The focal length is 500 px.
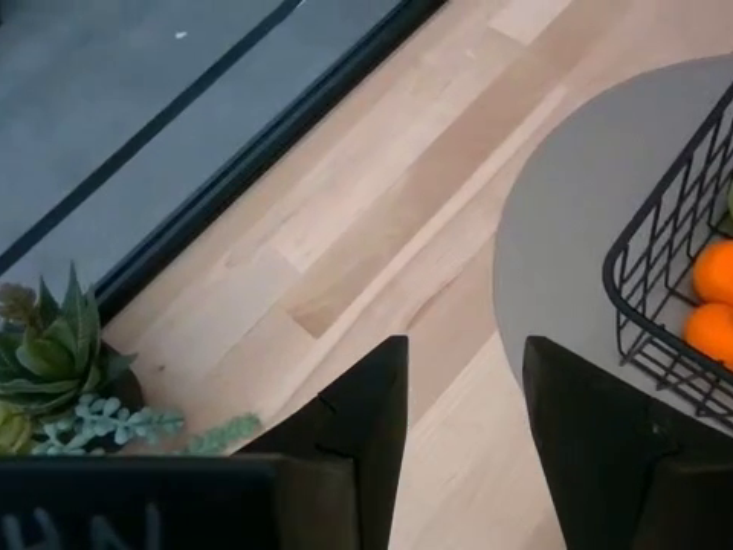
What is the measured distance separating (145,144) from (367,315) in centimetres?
165.0

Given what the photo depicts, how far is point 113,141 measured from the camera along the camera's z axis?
1827 millimetres

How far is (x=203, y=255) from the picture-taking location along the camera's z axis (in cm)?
42.8

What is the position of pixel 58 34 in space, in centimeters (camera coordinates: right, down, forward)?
(-126.5, -99.5, 217.2)

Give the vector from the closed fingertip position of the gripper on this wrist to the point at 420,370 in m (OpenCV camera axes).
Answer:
(0.017, 0.047, 0.235)

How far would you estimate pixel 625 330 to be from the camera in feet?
1.037

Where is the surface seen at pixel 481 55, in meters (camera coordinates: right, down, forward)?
(0.107, -0.203, 0.448)

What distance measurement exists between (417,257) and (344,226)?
6.8cm

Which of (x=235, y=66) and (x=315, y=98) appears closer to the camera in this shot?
(x=315, y=98)

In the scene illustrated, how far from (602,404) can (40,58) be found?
8.573ft

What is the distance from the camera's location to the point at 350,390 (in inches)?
3.10

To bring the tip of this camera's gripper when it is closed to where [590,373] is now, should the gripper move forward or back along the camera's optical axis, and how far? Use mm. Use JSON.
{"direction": "back", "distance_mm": 29}

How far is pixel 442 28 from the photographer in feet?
1.559

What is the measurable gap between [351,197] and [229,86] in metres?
1.572

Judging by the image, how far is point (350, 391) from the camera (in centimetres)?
7.8

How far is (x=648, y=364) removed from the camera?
30.4cm

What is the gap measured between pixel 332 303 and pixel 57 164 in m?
1.847

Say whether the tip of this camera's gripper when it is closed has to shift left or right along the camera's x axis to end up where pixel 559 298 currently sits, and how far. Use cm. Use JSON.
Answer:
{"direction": "right", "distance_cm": 11.5}

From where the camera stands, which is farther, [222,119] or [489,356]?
[222,119]

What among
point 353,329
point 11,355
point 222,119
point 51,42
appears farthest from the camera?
point 51,42

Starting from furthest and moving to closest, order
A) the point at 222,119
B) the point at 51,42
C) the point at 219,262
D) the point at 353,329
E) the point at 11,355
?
1. the point at 51,42
2. the point at 222,119
3. the point at 219,262
4. the point at 353,329
5. the point at 11,355

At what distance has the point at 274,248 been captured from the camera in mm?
415

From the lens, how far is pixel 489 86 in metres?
0.432

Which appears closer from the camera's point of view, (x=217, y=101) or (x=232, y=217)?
(x=232, y=217)

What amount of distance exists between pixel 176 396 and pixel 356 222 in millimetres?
190

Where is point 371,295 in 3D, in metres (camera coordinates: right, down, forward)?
(0.005, 0.016, 0.376)

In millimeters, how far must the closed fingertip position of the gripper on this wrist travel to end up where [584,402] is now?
39
